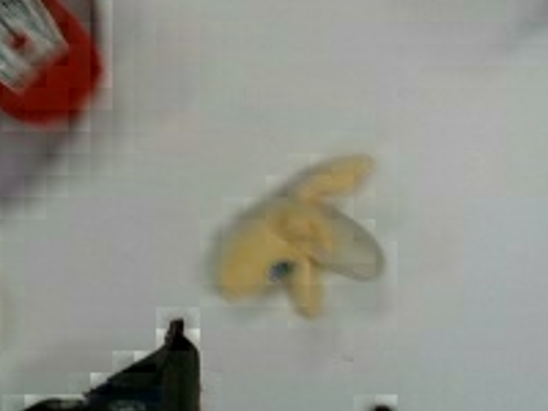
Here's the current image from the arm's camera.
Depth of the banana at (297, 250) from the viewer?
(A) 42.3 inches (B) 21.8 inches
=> B
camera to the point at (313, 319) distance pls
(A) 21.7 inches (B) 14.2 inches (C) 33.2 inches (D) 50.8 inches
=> A
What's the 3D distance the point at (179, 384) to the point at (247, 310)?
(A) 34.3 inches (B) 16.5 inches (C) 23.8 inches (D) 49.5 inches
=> B
